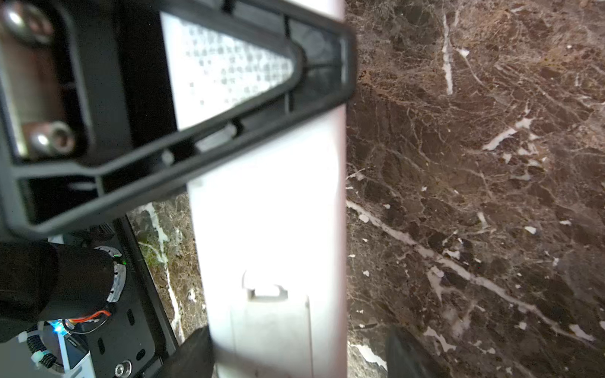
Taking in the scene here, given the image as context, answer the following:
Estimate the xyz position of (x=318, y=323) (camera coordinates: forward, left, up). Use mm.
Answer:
(73, -5, -38)

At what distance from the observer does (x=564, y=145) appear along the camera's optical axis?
0.18 metres

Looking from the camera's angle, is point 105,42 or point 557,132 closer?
point 105,42

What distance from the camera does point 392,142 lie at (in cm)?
22.4

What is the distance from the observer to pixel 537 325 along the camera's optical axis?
0.16 m

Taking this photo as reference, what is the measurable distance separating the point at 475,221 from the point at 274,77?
0.19m

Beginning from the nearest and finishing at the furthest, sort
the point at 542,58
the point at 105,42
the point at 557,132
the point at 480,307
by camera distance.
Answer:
the point at 105,42, the point at 480,307, the point at 557,132, the point at 542,58

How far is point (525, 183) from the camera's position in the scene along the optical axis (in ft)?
0.60

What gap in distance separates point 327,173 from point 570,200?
0.21m

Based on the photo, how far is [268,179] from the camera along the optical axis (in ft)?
0.22

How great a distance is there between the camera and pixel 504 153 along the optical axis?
0.20 metres

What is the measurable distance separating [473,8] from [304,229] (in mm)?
289

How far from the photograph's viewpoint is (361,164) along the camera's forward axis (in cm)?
22.7

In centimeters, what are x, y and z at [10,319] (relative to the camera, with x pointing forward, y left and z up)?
(16.6, 20.2, -8.4)

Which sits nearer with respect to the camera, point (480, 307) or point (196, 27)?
point (196, 27)

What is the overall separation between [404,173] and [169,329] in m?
0.25

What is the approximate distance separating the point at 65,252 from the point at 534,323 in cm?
36.6

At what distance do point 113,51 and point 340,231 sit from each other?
0.07m

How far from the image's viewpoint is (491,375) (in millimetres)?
155

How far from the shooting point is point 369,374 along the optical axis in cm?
17.4

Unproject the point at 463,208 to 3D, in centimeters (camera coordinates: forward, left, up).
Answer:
(19.1, -12.2, -1.4)

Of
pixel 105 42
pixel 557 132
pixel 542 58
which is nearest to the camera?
pixel 105 42

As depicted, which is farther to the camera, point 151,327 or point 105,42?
point 151,327
